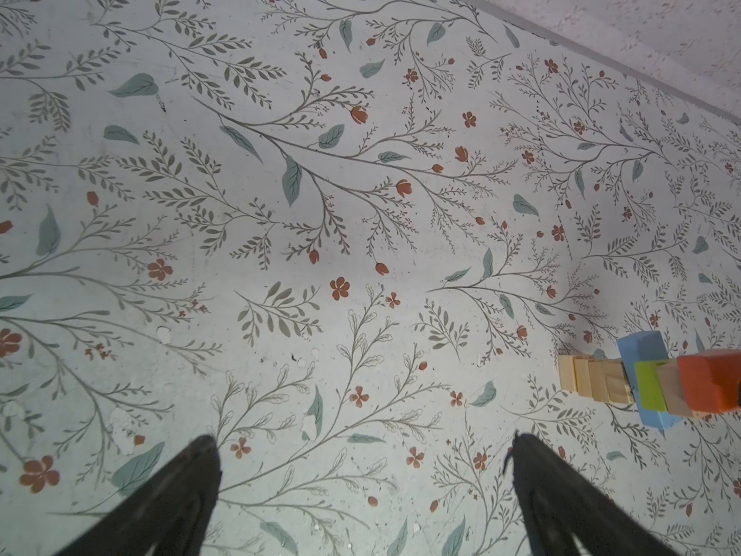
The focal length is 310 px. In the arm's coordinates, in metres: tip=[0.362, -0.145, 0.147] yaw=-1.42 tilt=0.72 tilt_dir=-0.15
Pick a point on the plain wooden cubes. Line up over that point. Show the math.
Plain wooden cubes: at (596, 383)
Going straight down, the gripper lands at: (319, 392)
Gap right in the picture ≈ 0.225 m
Gap up in the picture ≈ 0.001 m
Picture right, in the arm's axes = (cos(yaw), sin(yaw)) = (cos(-1.42), sin(-1.42)) = (0.150, -0.989)
Picture up, in the arm's axes = (-sin(yaw), cos(yaw)) = (0.989, 0.150)
Move = gap right * picture right + gap up * picture up = 0.225 * (0.150, -0.989) + 0.001 * (0.989, 0.150) = (0.035, -0.222) m
Goal = tip + move = (0.362, -0.145) + (0.035, -0.222) = (0.397, -0.367) m
Distance to move = sqrt(0.035^2 + (-0.222)^2) = 0.225 m
Lined up already (within 0.02 m)? 0.225 >= 0.02, so no
